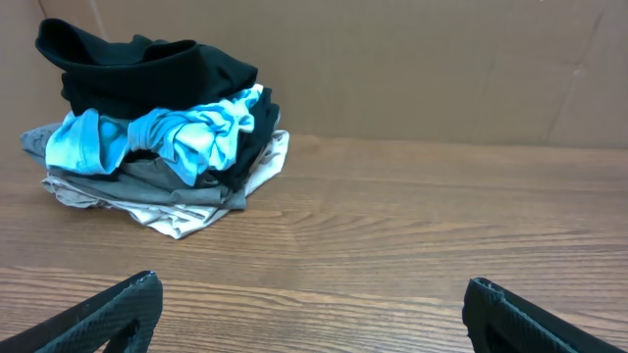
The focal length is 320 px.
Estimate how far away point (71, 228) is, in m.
0.38
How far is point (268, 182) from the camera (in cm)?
47.2
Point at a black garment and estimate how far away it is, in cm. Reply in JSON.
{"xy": [142, 75], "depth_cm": 30.3}
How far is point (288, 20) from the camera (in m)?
0.52
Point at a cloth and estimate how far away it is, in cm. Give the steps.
Pixel: (190, 135)
Edges: (47, 160), (252, 131)
Apparent span = sqrt((252 - 47)^2 + (160 - 131)^2) = 207 px
Physical span: about 22.3 cm
Depth = focal length * physical span / apparent span = 320 * 22.3 / 207 = 34.5 cm
